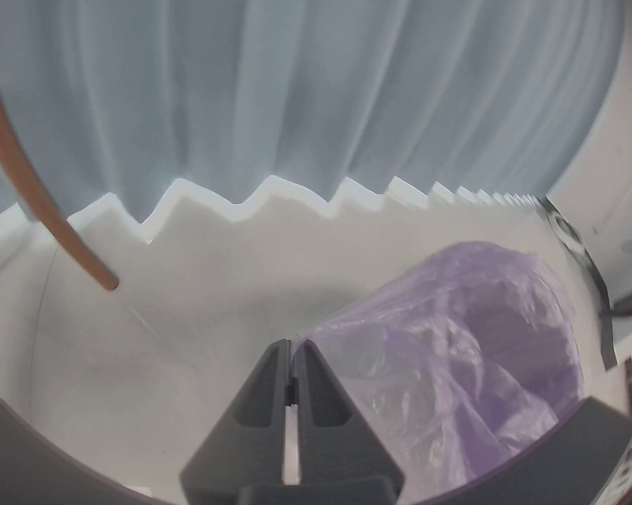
**The point at (343, 138) and the point at (351, 225): which of them is farther from the lens?**
The point at (351, 225).

**So how far away from us is the point at (236, 124) in this picture? A rough figure will do.**
28 centimetres.

**what depth is the point at (267, 131) at
A rough figure will do.**
34 centimetres.

**how far is it the point at (343, 138) to the point at (220, 319)
A rough figure will do.**
37 centimetres.

**What is the depth value of the point at (220, 319)? A rough figure will do.**
29 centimetres.

**Now determine: the point at (286, 170) or the point at (109, 260), which is farther from the camera?**
The point at (286, 170).

**What's the 3D distance the point at (286, 170) to the point at (109, 260)? A rough figure will do.**
40 centimetres.

